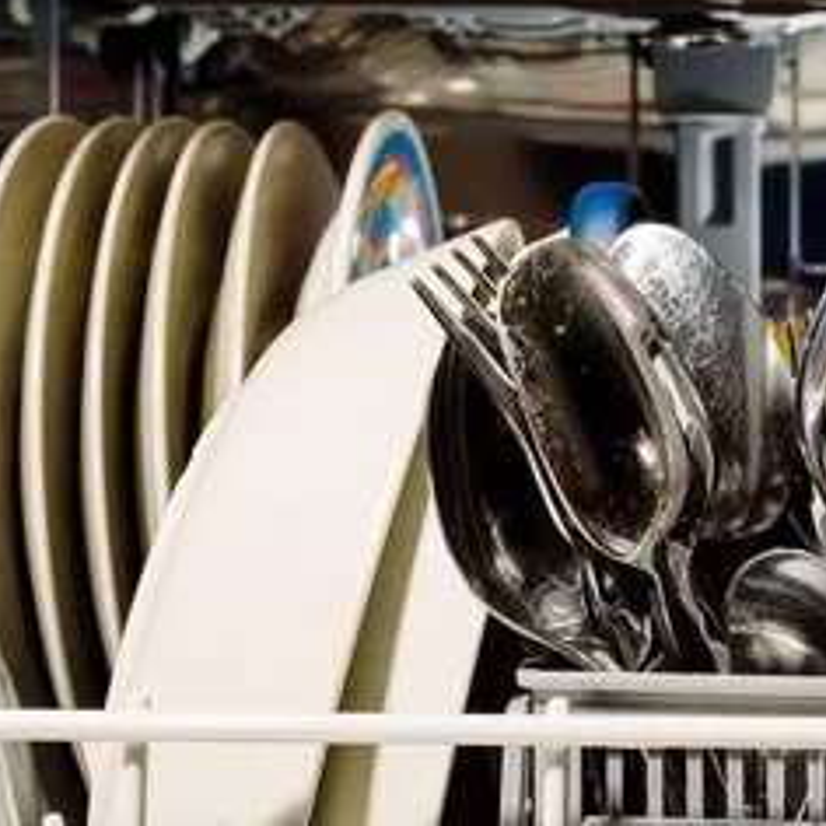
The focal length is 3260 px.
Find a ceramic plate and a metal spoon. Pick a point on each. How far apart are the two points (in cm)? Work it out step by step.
Ceramic plate: at (1, 404), depth: about 95.3 cm
Metal spoon: at (610, 421), depth: about 69.7 cm
Gap across the image: about 18.4 cm
Depth gap = 95.3 - 69.7 = 25.6 cm
Straight-line distance = sqrt(gap across the image^2 + depth gap^2) = sqrt(18.4^2 + 25.6^2) = 31.5 cm
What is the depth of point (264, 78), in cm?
127.0
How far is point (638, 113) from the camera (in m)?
1.248
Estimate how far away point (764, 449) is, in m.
0.740
